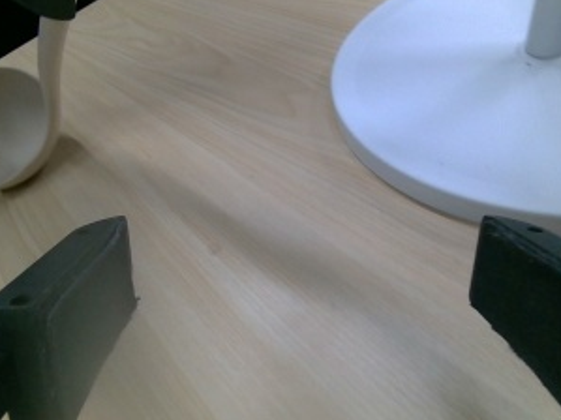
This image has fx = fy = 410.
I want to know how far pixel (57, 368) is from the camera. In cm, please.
6.2cm
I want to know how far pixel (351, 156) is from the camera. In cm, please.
20.2cm
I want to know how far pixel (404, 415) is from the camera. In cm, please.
12.7cm
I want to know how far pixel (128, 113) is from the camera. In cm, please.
28.3cm
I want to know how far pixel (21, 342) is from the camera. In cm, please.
5.9cm
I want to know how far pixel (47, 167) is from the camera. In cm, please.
26.6cm
